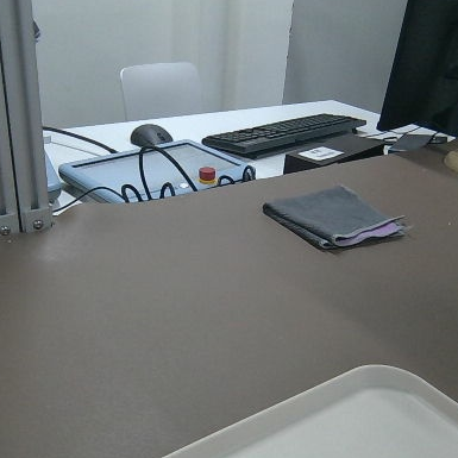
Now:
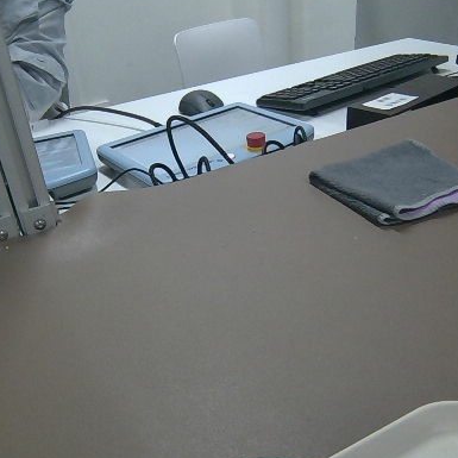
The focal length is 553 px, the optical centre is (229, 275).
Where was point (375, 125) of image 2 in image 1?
[311, 172]
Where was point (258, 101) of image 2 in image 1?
[204, 140]
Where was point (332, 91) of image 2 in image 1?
[269, 139]
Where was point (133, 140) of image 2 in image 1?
[94, 162]
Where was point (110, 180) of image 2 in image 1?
[73, 197]
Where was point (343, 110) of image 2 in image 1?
[279, 156]
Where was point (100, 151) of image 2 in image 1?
[62, 169]
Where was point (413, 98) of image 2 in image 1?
[339, 153]
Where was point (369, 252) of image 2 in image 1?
[313, 267]
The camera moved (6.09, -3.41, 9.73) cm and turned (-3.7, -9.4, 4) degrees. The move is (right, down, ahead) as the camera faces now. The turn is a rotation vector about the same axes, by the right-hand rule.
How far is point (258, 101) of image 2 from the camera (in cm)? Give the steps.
Match in image 1: (204, 140)
Lens distortion: small
Without the rotation = (204, 140) rotated by (3.7, 9.4, -4) degrees = (284, 100)
Parallax in x = 284 - 258 = 26 px
Pixels from centre = 284 - 229 = 55 px
Depth = (focal length * move right - pixels from centre * move ahead) / parallax = (553 * 6.09 - 55 * 9.73) / 26 = (3367.77 - 535.15) / 26 = 2832.62 / 26 = 108.9 cm
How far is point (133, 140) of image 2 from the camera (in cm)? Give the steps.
Match in image 1: (94, 162)
Lens distortion: small
Without the rotation = (94, 162) rotated by (3.7, 9.4, -4) degrees = (177, 134)
Parallax in x = 177 - 133 = 44 px
Pixels from centre = 177 - 229 = -52 px
Depth = (focal length * move right - pixels from centre * move ahead) / parallax = (553 * 6.09 - (-52) * 9.73) / 44 = (3367.77 - (-505.96)) / 44 = 3873.73 / 44 = 88.0 cm
